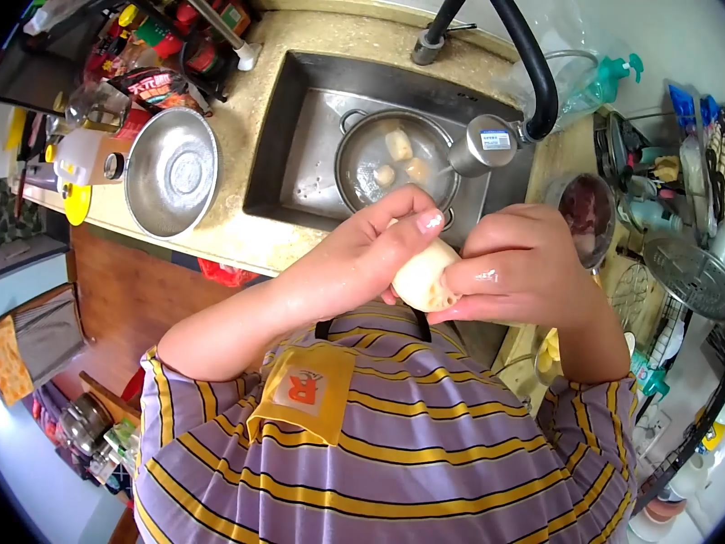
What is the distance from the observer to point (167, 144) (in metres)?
0.434

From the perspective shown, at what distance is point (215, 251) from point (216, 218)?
70mm

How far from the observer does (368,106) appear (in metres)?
0.659

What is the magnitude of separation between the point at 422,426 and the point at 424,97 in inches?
25.79

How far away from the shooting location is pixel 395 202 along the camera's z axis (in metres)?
0.201

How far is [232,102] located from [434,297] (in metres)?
0.544

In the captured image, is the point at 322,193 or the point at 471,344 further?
the point at 471,344

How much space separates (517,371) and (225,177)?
0.802 m

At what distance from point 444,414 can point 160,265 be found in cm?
200.2

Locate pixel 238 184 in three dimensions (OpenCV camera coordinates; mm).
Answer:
(-246, -168, 494)

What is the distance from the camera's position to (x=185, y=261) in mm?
1696

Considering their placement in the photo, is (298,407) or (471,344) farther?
(471,344)

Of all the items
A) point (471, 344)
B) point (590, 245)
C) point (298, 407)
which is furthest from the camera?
point (471, 344)

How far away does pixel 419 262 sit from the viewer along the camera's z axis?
16.1 cm

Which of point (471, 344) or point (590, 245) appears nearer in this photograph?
point (590, 245)

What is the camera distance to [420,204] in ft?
0.671

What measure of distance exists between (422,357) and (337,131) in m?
0.611

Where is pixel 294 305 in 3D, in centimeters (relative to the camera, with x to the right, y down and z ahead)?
(-4.7, 2.3, 19.0)

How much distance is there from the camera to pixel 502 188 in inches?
24.86

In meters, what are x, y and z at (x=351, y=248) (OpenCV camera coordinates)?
(-0.007, -0.016, 0.185)

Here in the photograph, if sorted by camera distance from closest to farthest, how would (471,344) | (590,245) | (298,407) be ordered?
(298,407) < (590,245) < (471,344)

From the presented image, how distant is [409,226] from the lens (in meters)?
0.154

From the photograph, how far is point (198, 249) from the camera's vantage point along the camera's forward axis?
1.731 ft
